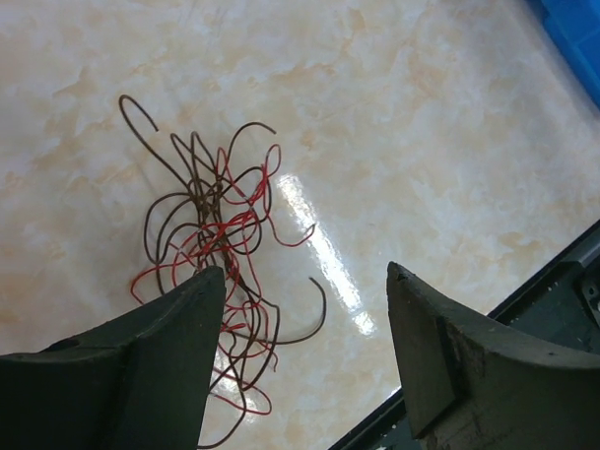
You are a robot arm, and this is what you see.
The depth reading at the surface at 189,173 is 26.2 centimetres.
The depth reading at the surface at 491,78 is 35.7 centimetres.
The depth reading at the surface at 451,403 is 8.2 centimetres.
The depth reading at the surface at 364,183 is 30.6 centimetres.
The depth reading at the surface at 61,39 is 24.1 centimetres.
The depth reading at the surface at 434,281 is 32.3 centimetres.
